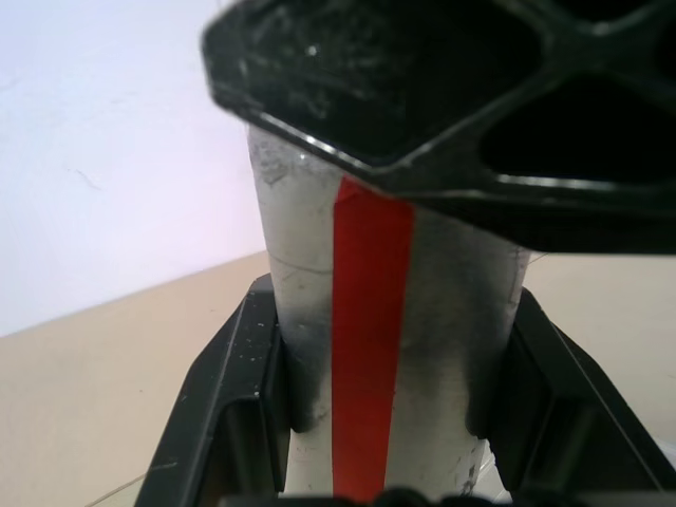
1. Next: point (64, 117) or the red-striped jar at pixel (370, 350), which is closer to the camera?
The red-striped jar at pixel (370, 350).
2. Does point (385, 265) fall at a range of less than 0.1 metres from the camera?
Yes.
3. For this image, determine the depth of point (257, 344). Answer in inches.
About 2.6 inches.
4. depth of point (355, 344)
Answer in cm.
About 6.2 centimetres.
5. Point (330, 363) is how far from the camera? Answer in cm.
About 6.5 centimetres.
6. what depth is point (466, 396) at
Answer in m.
About 0.069 metres.
